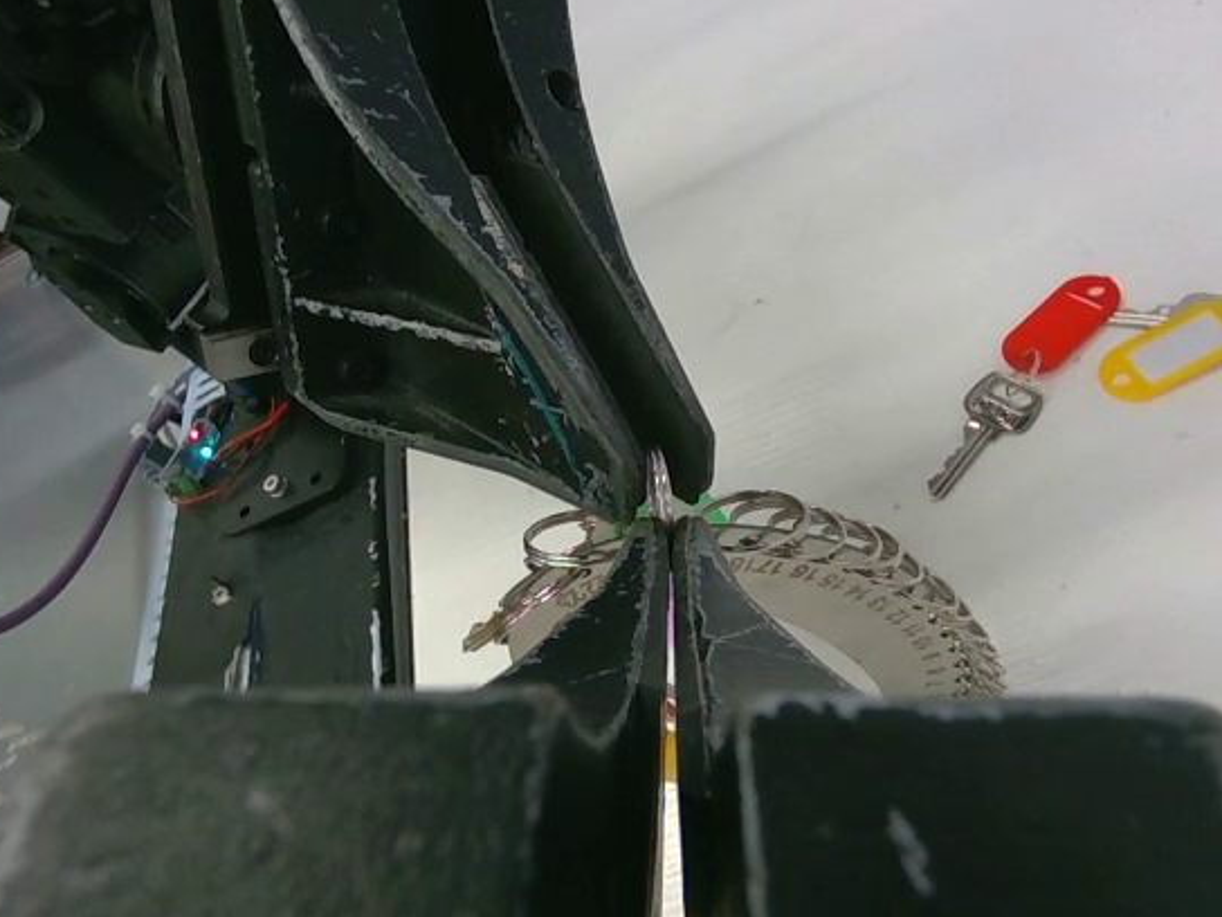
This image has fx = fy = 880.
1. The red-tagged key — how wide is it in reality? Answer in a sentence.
From the image, the width of the red-tagged key is estimated at 2.1 centimeters.
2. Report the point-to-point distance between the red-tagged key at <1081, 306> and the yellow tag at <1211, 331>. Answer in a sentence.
Taking depth into account, the red-tagged key at <1081, 306> and the yellow tag at <1211, 331> are 4.2 centimeters apart.
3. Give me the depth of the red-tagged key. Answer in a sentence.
The estimated depth of the red-tagged key from the camera is 30.7 centimeters.
